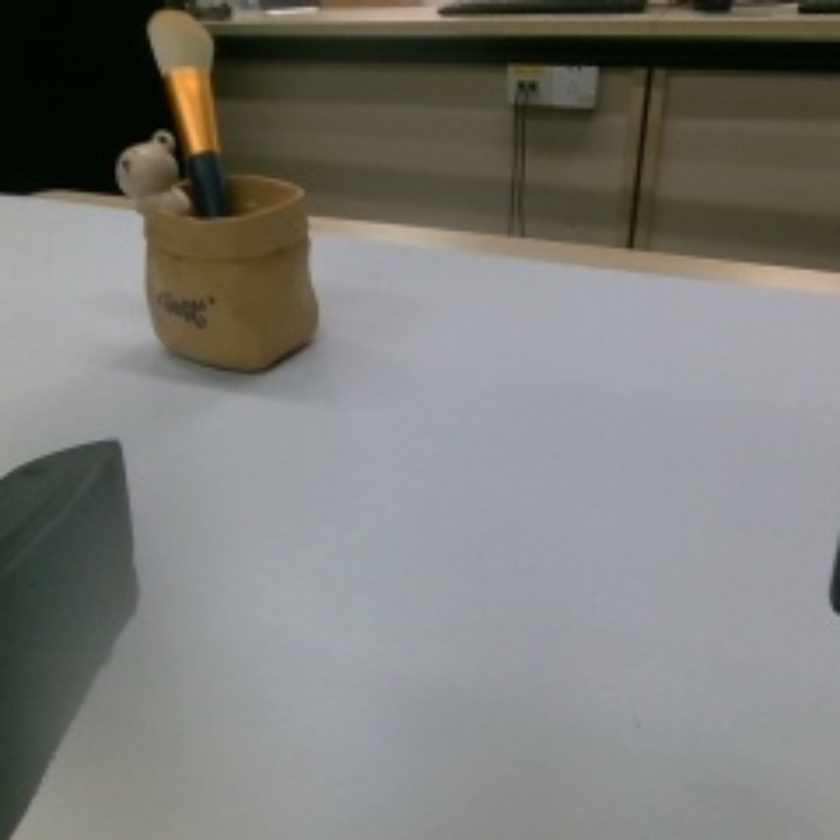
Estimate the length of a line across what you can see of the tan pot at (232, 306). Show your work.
Actual span ≈ 7.4 cm
Edge pixels: (149, 284), (306, 266)
Span in the image = √((306 - 149)² + (284 - 266)²) = 158 px
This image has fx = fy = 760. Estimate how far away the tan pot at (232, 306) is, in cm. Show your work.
Distance = focal length · actual span / span in the image = 760 · 7.4 / 158 = 35.6 cm
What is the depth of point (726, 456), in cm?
29.2
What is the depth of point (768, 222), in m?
1.442
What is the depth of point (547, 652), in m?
0.213
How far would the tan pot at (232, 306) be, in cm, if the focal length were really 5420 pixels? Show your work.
Distance = focal length · actual span / span in the image = 5420 · 7.4 / 158 = 253.8 cm
